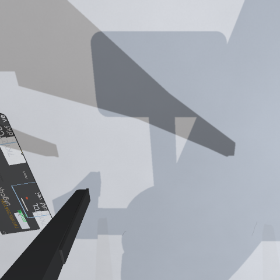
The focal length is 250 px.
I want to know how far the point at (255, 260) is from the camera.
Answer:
~18.9 cm
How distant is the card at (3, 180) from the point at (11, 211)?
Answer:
~2.5 cm
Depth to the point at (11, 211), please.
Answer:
~18.1 cm
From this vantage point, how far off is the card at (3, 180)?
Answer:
~17.1 cm
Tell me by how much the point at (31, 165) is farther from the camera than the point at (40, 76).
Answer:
~2.4 cm
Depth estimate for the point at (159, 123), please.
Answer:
~14.8 cm
